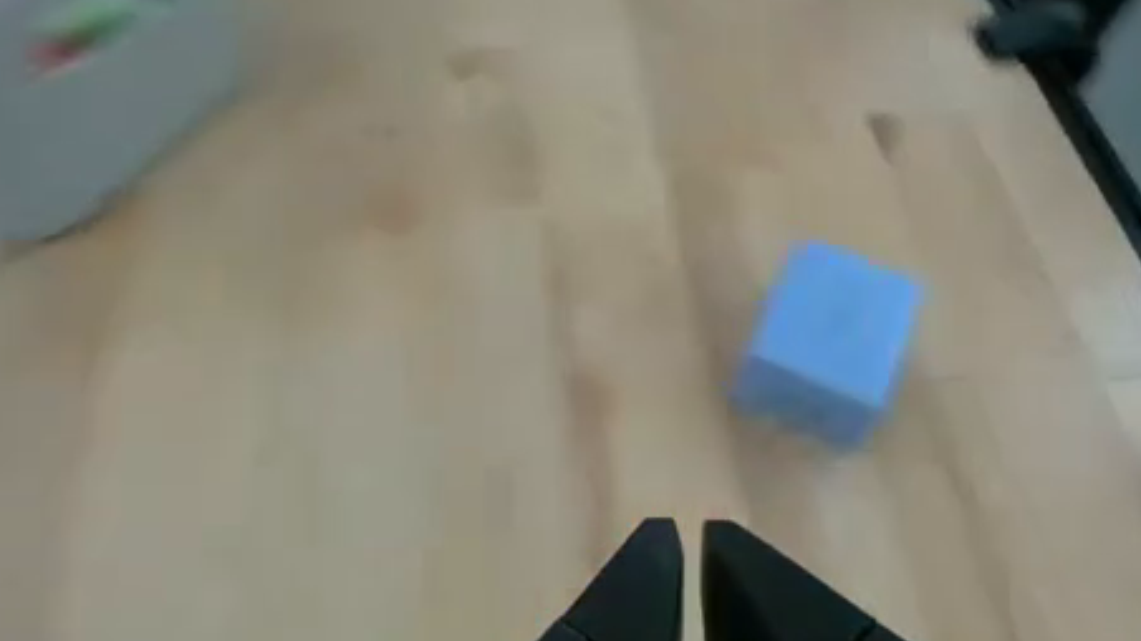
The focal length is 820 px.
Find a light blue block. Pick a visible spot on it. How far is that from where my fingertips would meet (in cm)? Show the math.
Where the fingertips would meet: pixel (688, 548), depth ≈ 11.0 cm
Light blue block: pixel (816, 382), depth ≈ 24.9 cm
Forward = object depth − fingertip depth = 24.9 − 11.0 = 13.9 cm
Right of the fingertips ≈ 5.2 cm
Down from the fingertips ≈ -2.6 cm
Straight-line distance = √(forward² + right² + down²) = √(13.9² + 5.2² + (-2.6)²) = 15.1 cm
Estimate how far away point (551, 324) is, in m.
0.28
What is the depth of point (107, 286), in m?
0.27
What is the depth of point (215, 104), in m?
0.30
